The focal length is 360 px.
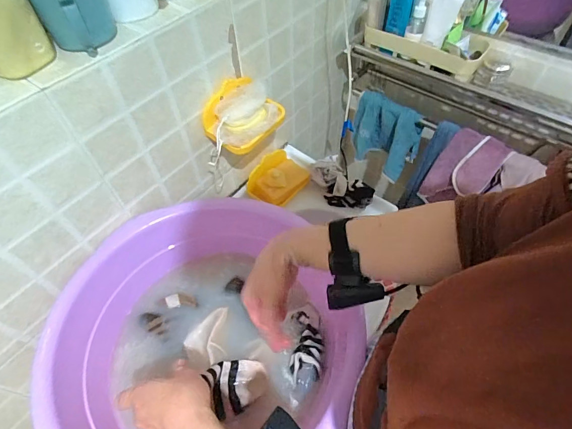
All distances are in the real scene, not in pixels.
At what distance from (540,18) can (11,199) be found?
1419mm

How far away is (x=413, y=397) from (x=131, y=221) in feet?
1.619

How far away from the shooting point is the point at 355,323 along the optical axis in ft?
1.841

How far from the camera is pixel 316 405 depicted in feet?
1.682

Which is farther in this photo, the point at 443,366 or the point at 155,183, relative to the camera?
the point at 155,183

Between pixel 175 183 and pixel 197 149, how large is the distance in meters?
0.072

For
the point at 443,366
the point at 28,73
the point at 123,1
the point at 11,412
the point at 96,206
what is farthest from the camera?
the point at 11,412

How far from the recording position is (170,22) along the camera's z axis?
1.604 ft

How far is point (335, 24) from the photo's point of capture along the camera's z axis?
2.492 ft

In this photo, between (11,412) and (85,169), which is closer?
(85,169)

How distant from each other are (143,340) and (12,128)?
351 millimetres

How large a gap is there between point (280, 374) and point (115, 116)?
1.448ft

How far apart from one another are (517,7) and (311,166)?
841 mm

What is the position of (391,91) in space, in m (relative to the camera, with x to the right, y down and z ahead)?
(0.278, -0.324, 0.925)

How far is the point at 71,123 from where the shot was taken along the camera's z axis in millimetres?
445

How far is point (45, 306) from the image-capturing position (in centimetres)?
54.9

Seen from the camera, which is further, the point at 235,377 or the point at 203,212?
the point at 203,212

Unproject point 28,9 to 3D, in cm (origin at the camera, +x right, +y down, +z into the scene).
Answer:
(-28.2, -22.4, 39.1)

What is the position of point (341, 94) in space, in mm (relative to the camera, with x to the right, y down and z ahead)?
(154, -332, 971)

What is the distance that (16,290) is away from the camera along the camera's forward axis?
50.0 cm

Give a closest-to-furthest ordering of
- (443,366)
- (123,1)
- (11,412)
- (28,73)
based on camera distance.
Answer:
(443,366) < (28,73) < (123,1) < (11,412)

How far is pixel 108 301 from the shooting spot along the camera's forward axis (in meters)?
0.568

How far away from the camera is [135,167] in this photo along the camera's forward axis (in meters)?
0.557
